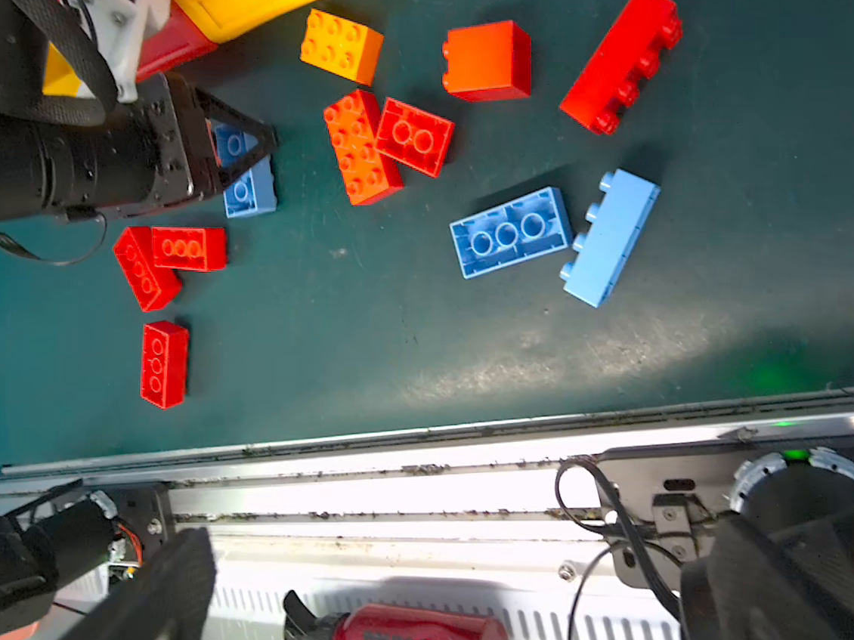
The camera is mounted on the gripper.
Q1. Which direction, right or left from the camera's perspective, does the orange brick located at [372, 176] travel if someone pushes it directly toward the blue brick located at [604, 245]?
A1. right

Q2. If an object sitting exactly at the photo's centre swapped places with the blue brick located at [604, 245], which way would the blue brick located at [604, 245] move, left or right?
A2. left

